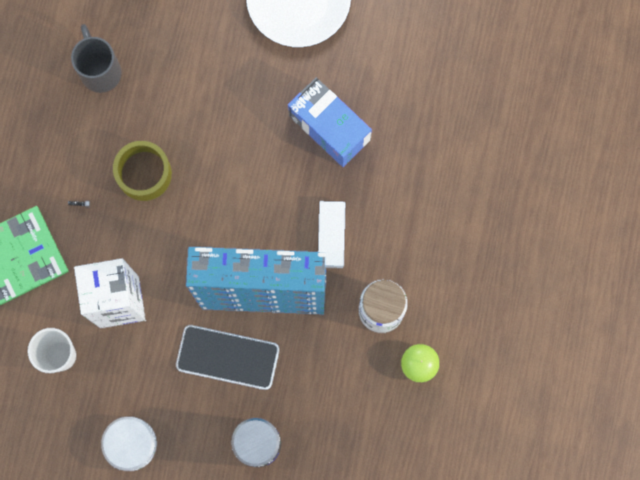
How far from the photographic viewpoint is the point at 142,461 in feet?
7.613

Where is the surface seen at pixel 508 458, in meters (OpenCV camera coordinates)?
(0.304, 0.353, 2.353)

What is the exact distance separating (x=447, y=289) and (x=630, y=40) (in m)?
0.530

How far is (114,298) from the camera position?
86.80 inches

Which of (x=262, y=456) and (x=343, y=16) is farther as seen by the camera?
(x=343, y=16)

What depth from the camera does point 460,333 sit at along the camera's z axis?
7.834 feet

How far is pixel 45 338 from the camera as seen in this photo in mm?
2334

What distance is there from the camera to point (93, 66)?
246.2 centimetres

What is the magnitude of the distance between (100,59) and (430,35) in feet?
1.837

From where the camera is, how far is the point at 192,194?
7.968 feet

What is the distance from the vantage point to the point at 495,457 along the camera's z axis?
2.354 meters

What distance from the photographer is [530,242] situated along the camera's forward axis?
241.3 centimetres

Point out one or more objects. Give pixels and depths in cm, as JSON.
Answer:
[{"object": "block", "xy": [332, 233], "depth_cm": 239.0}, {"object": "box", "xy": [109, 293], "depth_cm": 220.6}]

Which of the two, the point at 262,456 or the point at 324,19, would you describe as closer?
the point at 262,456

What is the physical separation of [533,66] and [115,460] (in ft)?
3.122

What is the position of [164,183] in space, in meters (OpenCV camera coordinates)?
(-0.255, -0.093, 2.390)

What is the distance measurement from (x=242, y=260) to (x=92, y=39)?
1.685 ft
